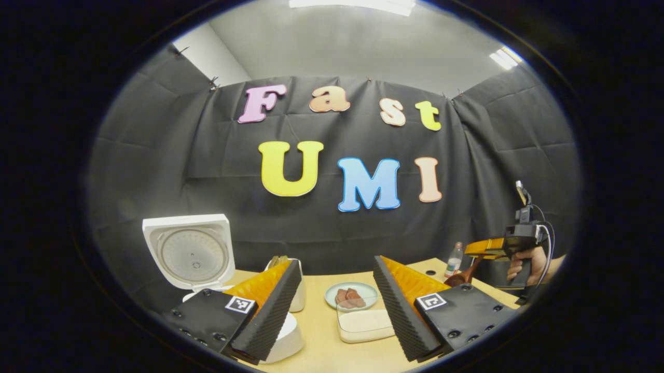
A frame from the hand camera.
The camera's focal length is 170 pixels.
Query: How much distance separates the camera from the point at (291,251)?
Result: 842 millimetres.
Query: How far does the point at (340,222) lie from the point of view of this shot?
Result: 876 millimetres.
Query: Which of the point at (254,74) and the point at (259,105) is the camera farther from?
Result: The point at (254,74).
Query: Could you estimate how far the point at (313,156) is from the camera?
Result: 873 millimetres.
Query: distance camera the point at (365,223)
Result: 883 millimetres.
